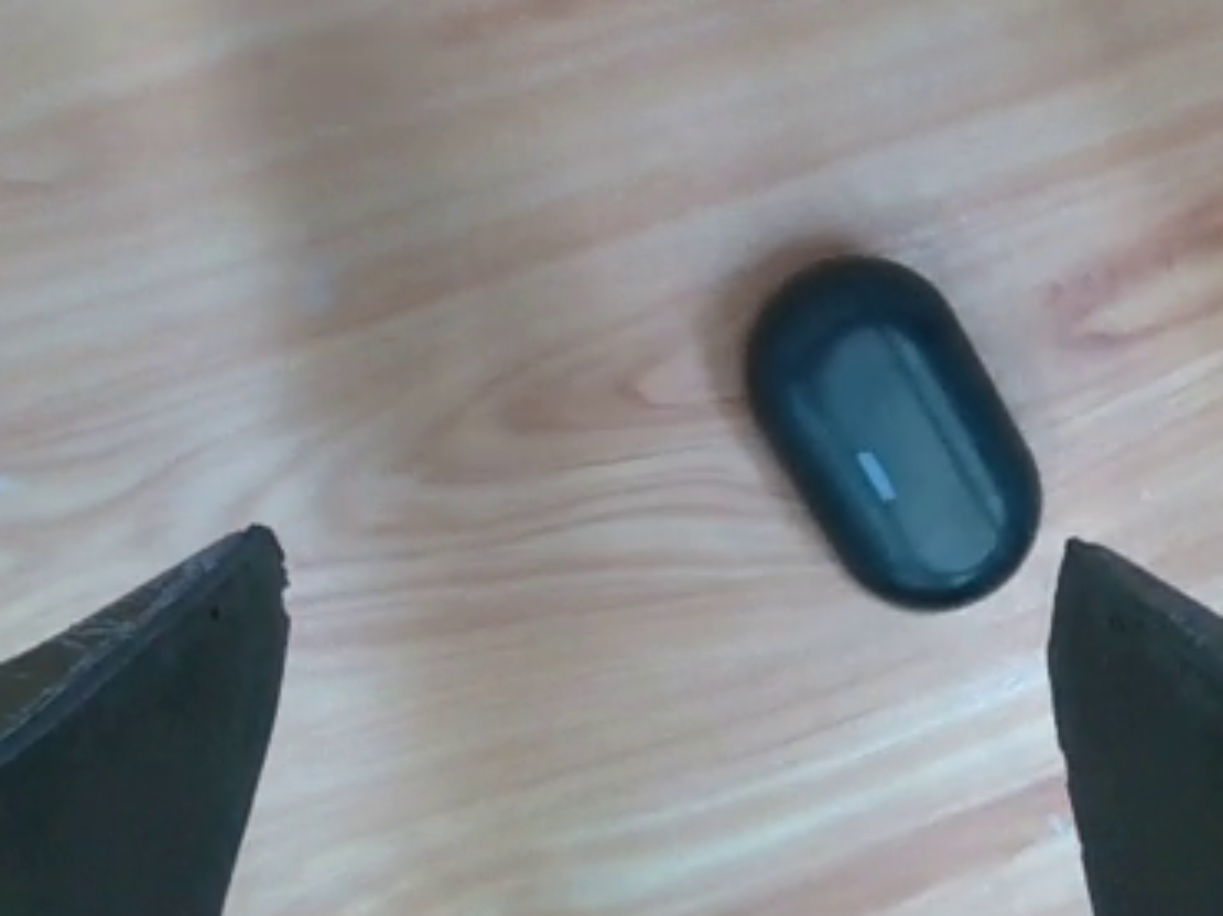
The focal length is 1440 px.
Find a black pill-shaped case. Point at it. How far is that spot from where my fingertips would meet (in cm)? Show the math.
Where the fingertips would meet: pixel (663, 572), depth ≈ 14.9 cm
Black pill-shaped case: pixel (880, 408), depth ≈ 23.9 cm
Ahead = object depth − fingertip depth = 23.9 − 14.9 = 9.0 cm
Right of the fingertips ≈ 3.5 cm
Down from the fingertips ≈ -1.7 cm
Total distance = √(ahead² + right² + down²) = √(9.0² + 3.5² + (-1.7)²) = 9.8 cm
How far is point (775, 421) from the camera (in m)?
0.240
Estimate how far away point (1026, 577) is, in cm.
27.5
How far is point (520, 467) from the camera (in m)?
0.257
